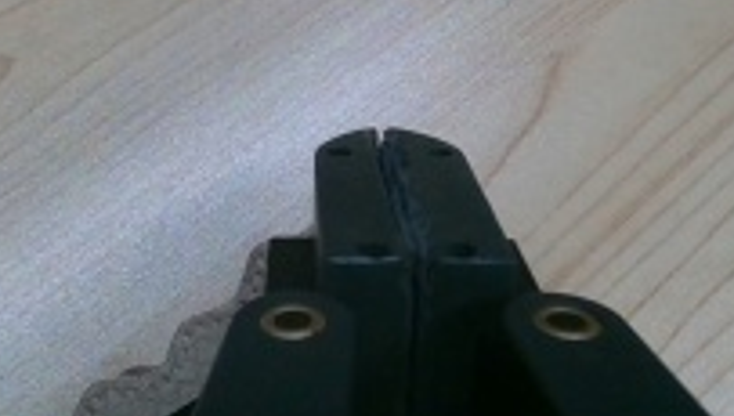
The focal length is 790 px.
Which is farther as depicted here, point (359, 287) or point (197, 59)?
point (197, 59)

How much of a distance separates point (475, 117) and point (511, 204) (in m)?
0.018

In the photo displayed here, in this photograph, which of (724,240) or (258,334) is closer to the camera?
(258,334)

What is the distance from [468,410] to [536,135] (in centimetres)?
7.5

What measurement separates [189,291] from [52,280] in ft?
0.072

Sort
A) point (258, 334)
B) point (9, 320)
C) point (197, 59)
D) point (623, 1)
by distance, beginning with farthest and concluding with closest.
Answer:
point (623, 1), point (197, 59), point (9, 320), point (258, 334)

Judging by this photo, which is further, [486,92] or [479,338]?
[486,92]

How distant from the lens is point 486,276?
0.082m

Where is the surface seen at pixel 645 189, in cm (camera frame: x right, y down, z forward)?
(5.0, -0.4, 14.7)

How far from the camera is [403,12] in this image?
153 millimetres

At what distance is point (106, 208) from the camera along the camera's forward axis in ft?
0.422

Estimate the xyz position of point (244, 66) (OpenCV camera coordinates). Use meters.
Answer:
(-0.023, -0.026, 0.143)

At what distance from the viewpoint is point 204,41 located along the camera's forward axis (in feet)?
0.469

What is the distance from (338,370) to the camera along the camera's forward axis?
68 millimetres

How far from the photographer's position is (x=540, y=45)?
0.510ft

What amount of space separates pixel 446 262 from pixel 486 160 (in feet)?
0.217

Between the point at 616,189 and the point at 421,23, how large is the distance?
0.157ft

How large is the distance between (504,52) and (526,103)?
0.011 meters

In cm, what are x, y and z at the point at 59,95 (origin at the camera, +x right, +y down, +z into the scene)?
(-5.4, -2.0, 13.4)

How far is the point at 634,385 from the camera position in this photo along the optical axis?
0.068 meters

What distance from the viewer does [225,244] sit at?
0.130 meters

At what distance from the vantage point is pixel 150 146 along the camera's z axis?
0.134 meters

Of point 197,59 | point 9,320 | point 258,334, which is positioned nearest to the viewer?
point 258,334
